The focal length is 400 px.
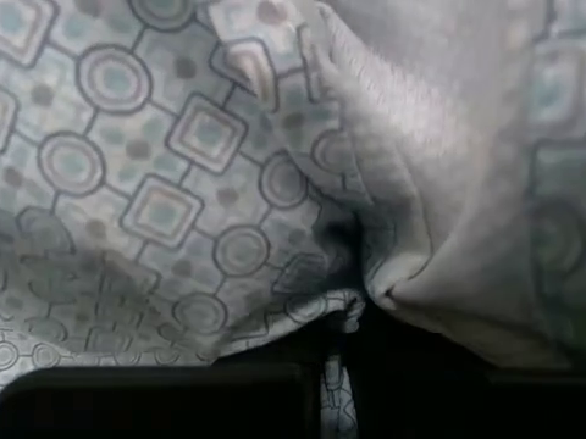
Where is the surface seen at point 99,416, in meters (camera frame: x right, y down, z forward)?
(-0.017, 0.018, 0.035)

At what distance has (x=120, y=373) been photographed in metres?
0.035

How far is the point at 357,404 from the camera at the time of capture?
0.078 meters

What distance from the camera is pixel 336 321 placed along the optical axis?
0.273 ft

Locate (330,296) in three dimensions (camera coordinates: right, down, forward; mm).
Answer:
(8, 16, 82)

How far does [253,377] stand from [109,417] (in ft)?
0.045

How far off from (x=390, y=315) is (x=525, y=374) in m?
0.040

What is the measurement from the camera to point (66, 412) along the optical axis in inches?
1.37

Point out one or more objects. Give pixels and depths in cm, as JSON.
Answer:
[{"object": "pale blue cloth", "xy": [371, 289], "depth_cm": 7.8}]

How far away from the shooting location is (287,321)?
0.072m

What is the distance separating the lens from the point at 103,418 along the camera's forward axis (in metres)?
0.035

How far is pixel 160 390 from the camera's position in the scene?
0.112ft

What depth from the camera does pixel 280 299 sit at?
0.265 feet
